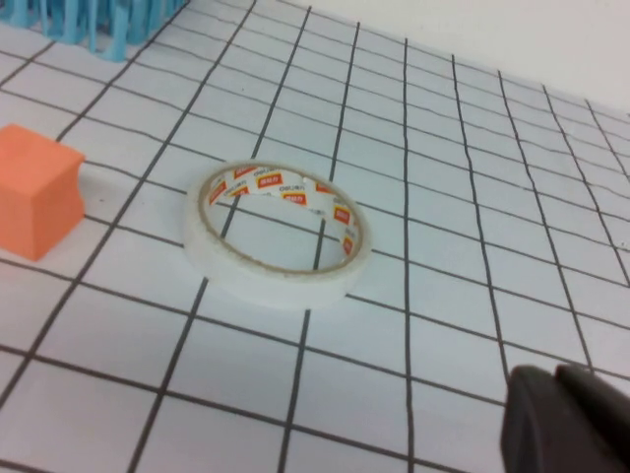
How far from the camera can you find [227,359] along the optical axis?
23.9 cm

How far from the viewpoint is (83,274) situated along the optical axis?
25.1 cm

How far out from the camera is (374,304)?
0.29 meters

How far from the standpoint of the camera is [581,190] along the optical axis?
0.44 m

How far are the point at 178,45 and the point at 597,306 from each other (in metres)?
0.33

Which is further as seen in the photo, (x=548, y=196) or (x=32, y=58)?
(x=548, y=196)

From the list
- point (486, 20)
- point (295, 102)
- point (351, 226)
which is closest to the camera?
point (351, 226)

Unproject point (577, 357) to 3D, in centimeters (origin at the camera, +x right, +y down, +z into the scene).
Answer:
(13.6, 5.7, 30.2)

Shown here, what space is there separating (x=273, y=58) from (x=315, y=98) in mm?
57

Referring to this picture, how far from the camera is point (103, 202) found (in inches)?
11.31

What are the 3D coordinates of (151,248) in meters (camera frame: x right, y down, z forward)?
(-0.072, 0.003, 0.273)

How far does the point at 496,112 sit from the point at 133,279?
364 millimetres

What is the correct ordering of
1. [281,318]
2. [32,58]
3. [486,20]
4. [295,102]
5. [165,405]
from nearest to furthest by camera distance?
[165,405], [281,318], [32,58], [295,102], [486,20]

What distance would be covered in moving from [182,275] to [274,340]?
0.05 metres

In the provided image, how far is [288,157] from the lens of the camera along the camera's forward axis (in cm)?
36.4

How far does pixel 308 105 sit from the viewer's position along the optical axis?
419 millimetres

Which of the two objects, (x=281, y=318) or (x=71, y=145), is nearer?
(x=281, y=318)

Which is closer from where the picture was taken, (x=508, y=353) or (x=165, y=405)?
(x=165, y=405)

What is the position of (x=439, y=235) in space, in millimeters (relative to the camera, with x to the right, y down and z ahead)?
(77, -5, 347)

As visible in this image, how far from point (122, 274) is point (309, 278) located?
80 millimetres

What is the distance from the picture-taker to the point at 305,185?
32.1 centimetres

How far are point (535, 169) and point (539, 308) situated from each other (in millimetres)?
160

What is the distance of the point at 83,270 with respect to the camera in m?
0.25
